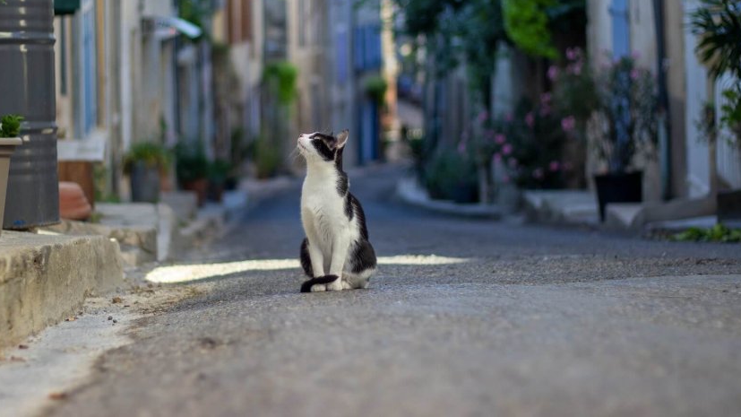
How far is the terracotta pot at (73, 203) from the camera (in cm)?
1026.6
